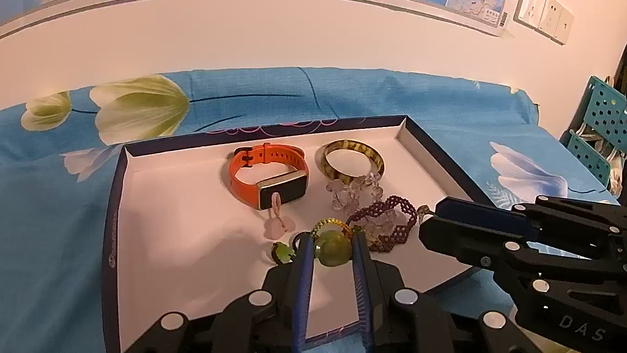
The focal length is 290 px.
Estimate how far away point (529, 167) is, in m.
0.35
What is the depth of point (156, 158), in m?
0.22
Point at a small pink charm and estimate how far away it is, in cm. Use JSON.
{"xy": [279, 224], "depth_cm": 20.7}
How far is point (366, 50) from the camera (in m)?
0.36
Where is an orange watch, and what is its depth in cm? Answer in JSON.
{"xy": [292, 184], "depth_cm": 22.3}
